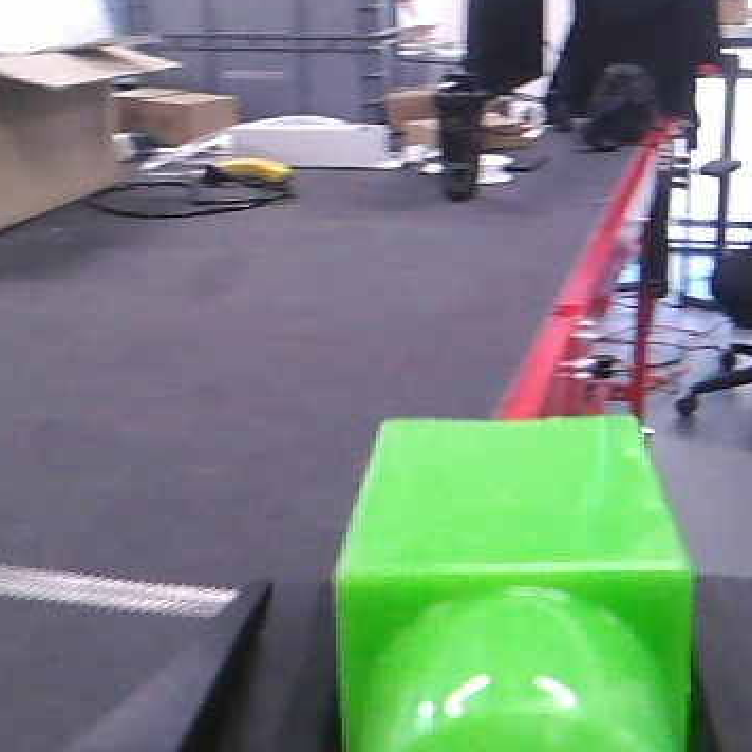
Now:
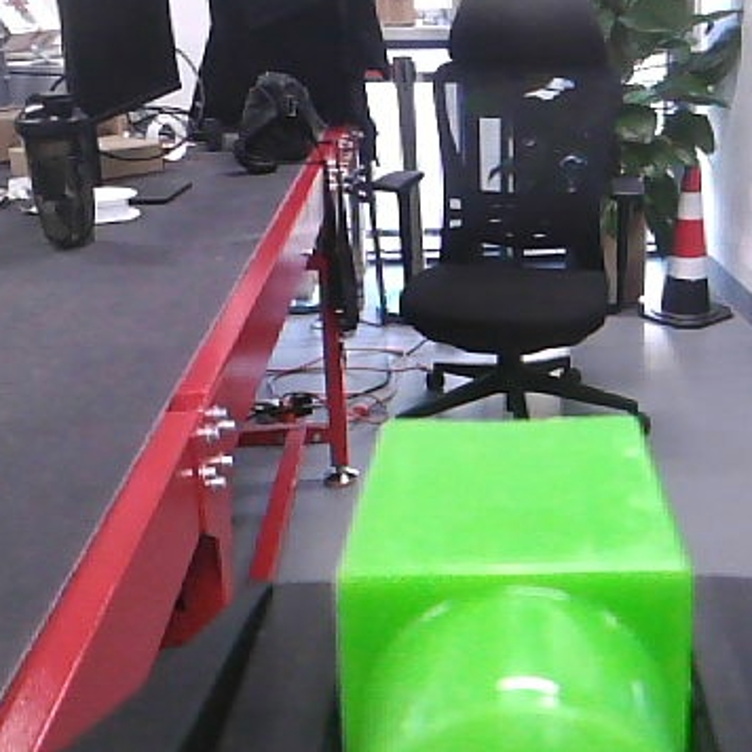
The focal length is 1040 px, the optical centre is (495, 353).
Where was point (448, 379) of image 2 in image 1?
[741, 359]
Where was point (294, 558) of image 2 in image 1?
hidden
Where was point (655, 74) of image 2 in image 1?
out of view
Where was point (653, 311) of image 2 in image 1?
out of view
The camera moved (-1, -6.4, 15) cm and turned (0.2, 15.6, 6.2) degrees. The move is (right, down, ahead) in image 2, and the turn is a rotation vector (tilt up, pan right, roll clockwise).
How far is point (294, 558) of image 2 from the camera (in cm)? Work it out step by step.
Match in image 1: hidden, so can't triangulate
Depth by eye ≈ 212.5 cm
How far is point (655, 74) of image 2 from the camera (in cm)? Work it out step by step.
Match in image 1: out of view, so can't triangulate
Depth by eye ≈ 343.7 cm
